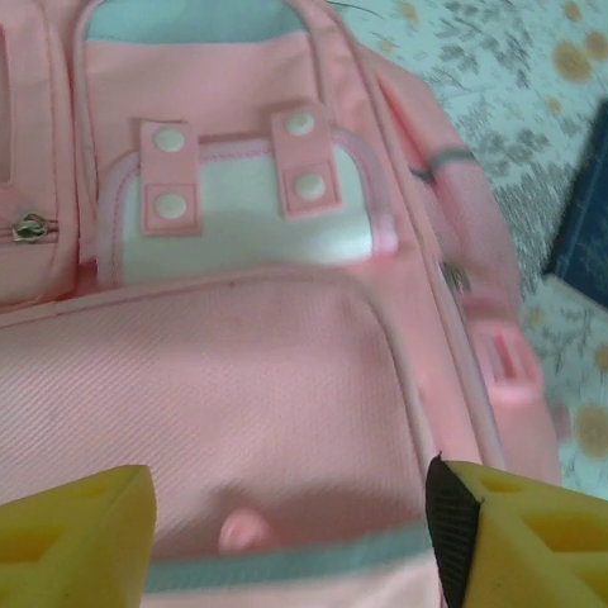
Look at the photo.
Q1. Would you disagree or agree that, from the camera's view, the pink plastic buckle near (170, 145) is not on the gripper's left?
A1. disagree

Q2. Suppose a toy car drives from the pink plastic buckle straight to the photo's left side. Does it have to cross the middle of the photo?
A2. no

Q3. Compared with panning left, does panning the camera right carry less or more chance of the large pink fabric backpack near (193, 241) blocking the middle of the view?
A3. less

